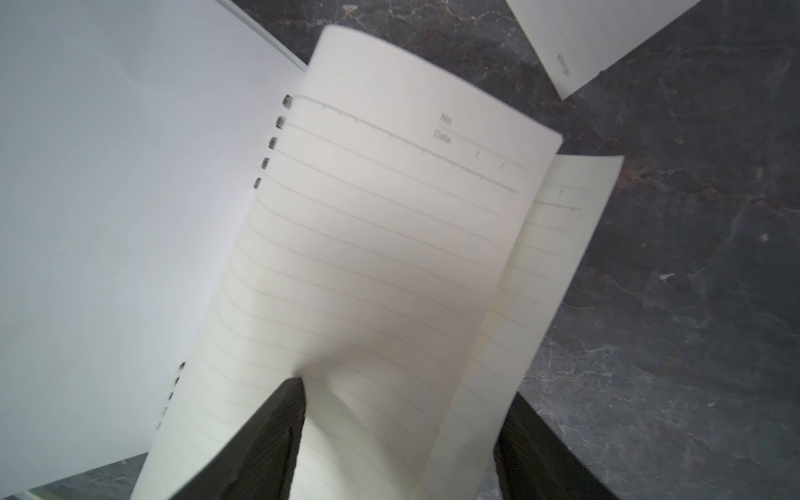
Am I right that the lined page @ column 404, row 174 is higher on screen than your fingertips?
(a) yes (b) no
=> (a)
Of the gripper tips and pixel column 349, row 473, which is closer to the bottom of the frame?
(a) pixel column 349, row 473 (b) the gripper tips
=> (a)
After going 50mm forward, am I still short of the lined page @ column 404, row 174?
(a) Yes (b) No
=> (b)
